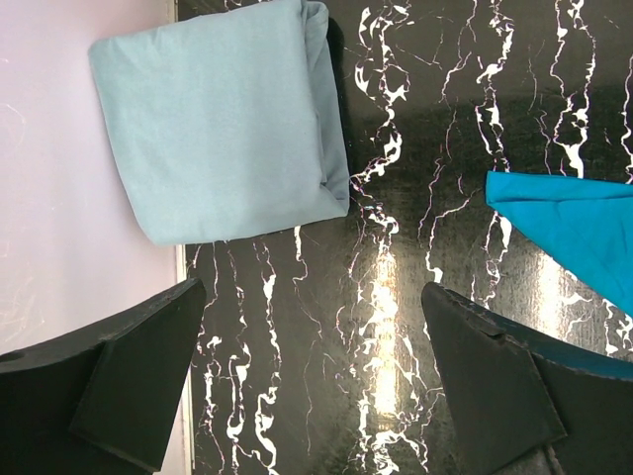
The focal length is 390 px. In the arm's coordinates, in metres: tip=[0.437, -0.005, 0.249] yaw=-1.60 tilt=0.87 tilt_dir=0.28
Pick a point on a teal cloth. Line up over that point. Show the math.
Teal cloth: pixel (221, 104)
Going straight down, the gripper lands at: (398, 249)
Gap right in the image ≈ -0.155 m
Gap up in the image ≈ 0.133 m
Image right, in the arm's axes = (cos(yaw), sin(yaw)) = (cos(-1.60), sin(-1.60)) = (-0.029, -1.000)
Image up, in the arm's axes = (-sin(yaw), cos(yaw)) = (1.000, -0.029)
Move = gap right · image right + gap up · image up = -0.155 · (-0.029, -1.000) + 0.133 · (1.000, -0.029) = (0.137, 0.151) m
Target = tip + move = (0.437, -0.005) + (0.137, 0.151) = (0.574, 0.146) m
Length of the move = √(0.137² + 0.151²) = 0.204 m
Lined up before moving (within 0.02 m)? 0.204 ≥ 0.02, so no
